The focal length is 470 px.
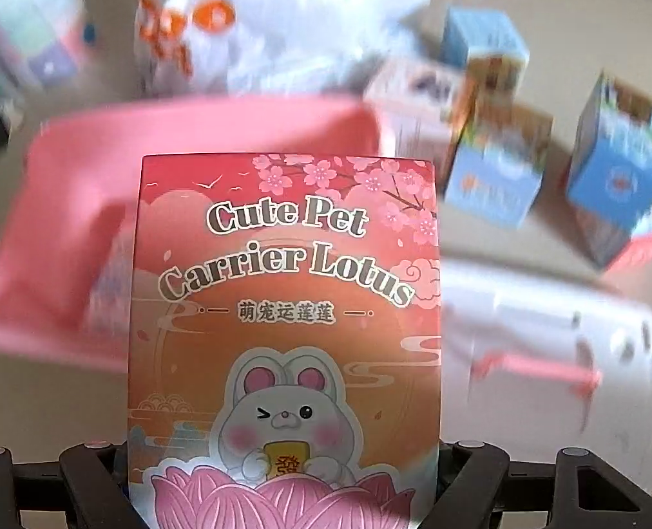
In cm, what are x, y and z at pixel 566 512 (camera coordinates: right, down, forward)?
(3.9, 3.8, 6.2)

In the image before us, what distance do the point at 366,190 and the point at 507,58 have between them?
1.443 feet

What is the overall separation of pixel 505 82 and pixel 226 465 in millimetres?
507

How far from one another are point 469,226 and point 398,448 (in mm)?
387

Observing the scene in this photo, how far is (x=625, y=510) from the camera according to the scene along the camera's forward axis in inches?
2.48

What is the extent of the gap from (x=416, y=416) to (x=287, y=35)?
0.400 meters

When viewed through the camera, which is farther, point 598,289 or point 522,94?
point 522,94

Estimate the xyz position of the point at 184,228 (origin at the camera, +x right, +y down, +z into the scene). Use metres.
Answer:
(-0.029, -0.008, 0.098)

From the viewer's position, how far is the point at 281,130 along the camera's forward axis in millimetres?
339

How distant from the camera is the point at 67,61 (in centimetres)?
57.8

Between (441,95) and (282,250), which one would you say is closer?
(282,250)

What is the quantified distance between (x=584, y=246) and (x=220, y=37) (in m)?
0.407

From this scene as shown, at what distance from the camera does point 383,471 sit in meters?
0.089

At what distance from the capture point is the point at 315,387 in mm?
92

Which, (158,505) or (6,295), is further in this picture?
(6,295)

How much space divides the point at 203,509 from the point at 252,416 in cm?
2.2

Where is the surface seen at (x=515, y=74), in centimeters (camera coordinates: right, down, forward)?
(20.7, -20.9, 46.7)

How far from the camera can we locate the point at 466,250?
43.8 cm

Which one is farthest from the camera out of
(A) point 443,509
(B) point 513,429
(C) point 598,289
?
(C) point 598,289

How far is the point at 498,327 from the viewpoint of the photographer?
0.391 meters

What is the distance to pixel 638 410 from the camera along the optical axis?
35.3 cm

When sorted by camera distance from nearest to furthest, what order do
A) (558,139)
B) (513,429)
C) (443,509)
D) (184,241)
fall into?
(443,509), (184,241), (513,429), (558,139)

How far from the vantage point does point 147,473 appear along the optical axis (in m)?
0.084
